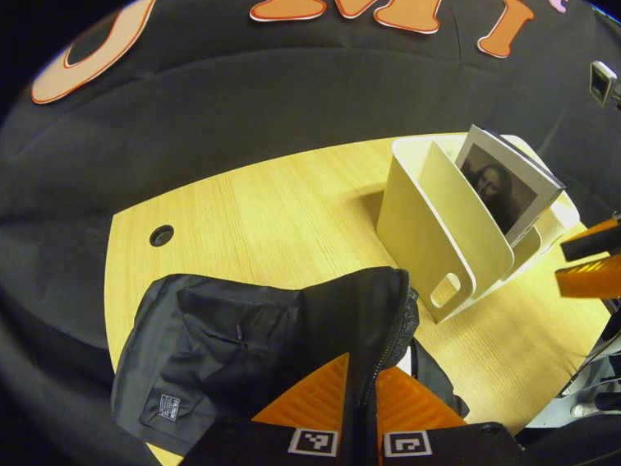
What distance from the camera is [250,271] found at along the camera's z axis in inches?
17.25

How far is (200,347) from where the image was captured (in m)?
0.308

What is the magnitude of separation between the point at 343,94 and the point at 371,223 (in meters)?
0.326

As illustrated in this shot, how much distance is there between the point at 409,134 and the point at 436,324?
58.9cm

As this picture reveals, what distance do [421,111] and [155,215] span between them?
0.728 metres

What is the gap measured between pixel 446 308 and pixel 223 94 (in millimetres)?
559

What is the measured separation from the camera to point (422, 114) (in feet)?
1.960

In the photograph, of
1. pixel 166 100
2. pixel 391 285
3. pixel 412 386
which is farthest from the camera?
pixel 166 100

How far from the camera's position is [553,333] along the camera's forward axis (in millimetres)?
295

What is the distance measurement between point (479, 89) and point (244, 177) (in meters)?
0.675

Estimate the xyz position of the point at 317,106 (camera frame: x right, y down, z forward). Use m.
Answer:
(0.003, -0.312, 0.511)

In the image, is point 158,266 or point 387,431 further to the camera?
point 158,266

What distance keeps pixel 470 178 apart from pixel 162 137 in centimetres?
57.1

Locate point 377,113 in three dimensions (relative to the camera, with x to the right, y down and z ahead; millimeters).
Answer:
(149, -337, 572)

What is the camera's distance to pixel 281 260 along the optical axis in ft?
1.474

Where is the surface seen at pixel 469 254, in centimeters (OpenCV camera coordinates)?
(24.2, 3.3, 34.8)

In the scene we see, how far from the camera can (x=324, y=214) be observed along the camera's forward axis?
51.3 cm

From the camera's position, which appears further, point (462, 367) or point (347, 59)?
point (347, 59)

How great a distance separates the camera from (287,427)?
63mm

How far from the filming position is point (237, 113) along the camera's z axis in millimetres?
467

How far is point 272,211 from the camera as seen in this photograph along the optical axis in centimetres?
52.7

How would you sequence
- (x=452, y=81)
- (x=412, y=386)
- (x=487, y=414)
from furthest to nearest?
(x=452, y=81) > (x=487, y=414) > (x=412, y=386)

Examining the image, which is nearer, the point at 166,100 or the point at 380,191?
the point at 166,100
